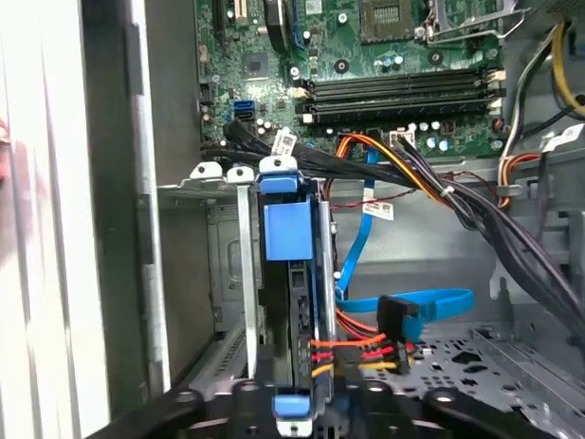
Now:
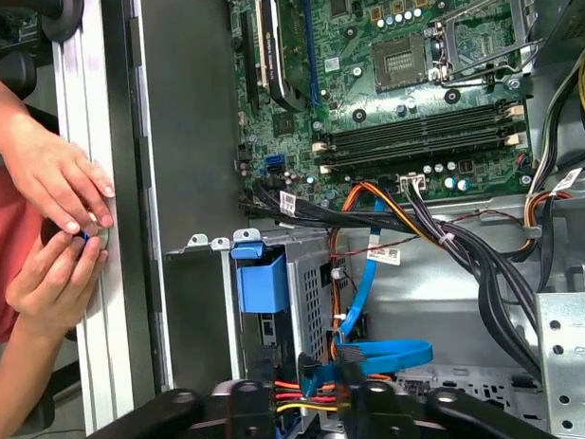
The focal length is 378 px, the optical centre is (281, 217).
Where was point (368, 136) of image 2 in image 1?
[352, 88]
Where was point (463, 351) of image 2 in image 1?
hidden
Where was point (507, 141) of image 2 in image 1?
[491, 104]
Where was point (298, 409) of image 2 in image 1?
[328, 372]
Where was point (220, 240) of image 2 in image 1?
[239, 170]
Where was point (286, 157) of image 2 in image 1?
[257, 104]
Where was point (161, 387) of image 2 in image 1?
[151, 361]
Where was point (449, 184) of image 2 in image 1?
[431, 144]
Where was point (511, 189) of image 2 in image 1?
[483, 152]
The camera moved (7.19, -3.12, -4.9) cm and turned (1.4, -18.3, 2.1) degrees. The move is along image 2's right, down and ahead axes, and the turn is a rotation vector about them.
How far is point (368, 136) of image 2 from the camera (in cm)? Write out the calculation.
Match in image 1: (352, 88)
Lens distortion: small
With the camera's turn undone = (352, 88) rotated by (-1.4, 18.3, -2.1) degrees = (483, 78)
Parallax in x = 483 - 368 = 115 px
Pixels from centre = 483 - 281 = 202 px
Depth = (focal length × move right - pixels from centre × move ahead) / parallax = (378 × 7.19 - 202 × (-4.9)) / 115 = (2717.82 - (-989.8)) / 115 = 3707.62 / 115 = 32.2 cm
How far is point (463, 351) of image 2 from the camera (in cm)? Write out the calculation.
Match in image 1: hidden, so can't triangulate
Depth by eye ≈ 31.3 cm
